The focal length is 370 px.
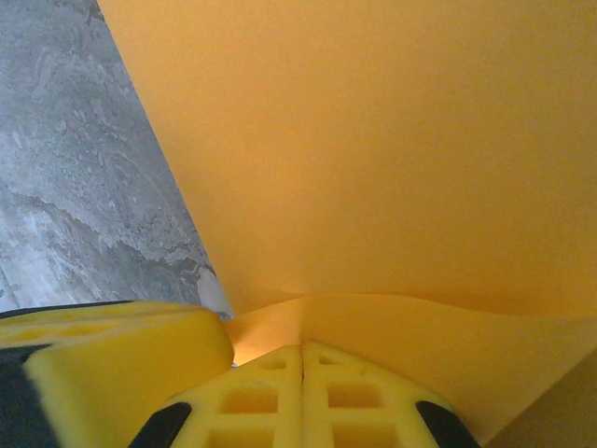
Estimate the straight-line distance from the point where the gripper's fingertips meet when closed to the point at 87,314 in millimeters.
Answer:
61

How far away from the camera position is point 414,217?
0.060 metres

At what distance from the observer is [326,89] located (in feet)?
0.207

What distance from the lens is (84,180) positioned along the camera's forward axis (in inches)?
6.25

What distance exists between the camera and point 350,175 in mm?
66

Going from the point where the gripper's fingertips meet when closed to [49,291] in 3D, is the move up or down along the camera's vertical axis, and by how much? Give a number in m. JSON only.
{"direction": "down", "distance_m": 0.023}

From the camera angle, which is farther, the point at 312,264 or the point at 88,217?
the point at 88,217

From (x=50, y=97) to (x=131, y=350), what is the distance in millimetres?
131

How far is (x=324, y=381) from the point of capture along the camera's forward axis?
0.071 m

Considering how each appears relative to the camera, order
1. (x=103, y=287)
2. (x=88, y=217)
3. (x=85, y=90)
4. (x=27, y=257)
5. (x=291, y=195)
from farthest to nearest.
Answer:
(x=27, y=257) > (x=103, y=287) > (x=88, y=217) > (x=85, y=90) > (x=291, y=195)

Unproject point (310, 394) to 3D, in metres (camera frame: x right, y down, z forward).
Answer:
(0.002, 0.031, 0.066)

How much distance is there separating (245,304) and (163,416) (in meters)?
0.047

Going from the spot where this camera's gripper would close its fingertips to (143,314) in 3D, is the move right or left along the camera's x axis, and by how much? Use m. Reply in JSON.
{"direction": "left", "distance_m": 0.041}

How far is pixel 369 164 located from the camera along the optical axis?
0.063 m

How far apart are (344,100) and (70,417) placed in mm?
74

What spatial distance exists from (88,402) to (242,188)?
0.053m

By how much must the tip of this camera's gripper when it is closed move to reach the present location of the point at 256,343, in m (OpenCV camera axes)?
(-0.014, -0.001, 0.012)

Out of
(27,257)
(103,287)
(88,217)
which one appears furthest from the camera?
(27,257)

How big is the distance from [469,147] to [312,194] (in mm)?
31

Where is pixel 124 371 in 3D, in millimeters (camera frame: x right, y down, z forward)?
(-35, 29, 71)

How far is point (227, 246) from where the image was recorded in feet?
0.334

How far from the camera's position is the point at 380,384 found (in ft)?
0.229

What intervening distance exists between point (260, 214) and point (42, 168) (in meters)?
0.172

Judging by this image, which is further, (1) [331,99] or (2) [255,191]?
(2) [255,191]

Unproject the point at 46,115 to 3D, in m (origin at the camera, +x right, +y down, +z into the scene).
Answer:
(-0.114, -0.049, 0.162)

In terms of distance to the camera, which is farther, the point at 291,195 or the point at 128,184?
the point at 128,184

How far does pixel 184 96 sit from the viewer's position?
91 mm
